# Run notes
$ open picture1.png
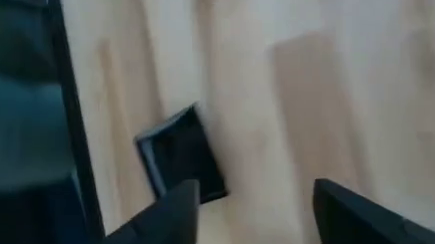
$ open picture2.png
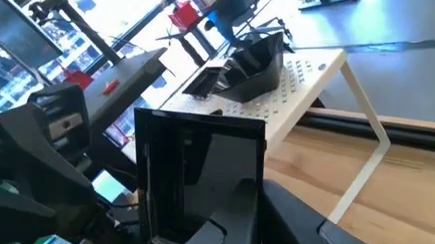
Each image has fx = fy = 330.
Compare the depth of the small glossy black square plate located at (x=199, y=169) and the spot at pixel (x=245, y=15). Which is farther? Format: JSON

{"answer": "spot at pixel (x=245, y=15)"}

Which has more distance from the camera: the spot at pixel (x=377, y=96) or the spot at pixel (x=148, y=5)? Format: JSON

{"answer": "spot at pixel (x=148, y=5)"}

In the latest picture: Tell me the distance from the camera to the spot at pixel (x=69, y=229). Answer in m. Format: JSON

{"answer_m": 0.533}

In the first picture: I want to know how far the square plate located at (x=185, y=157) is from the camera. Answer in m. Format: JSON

{"answer_m": 0.226}

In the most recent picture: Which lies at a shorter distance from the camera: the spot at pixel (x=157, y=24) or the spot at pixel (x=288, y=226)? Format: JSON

{"answer": "spot at pixel (x=288, y=226)"}

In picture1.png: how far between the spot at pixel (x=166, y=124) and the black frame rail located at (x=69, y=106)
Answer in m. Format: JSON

{"answer_m": 0.121}

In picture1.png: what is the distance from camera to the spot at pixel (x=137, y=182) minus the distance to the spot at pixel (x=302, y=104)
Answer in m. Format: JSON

{"answer_m": 0.075}

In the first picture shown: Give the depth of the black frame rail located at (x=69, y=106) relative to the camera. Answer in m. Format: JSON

{"answer_m": 0.302}

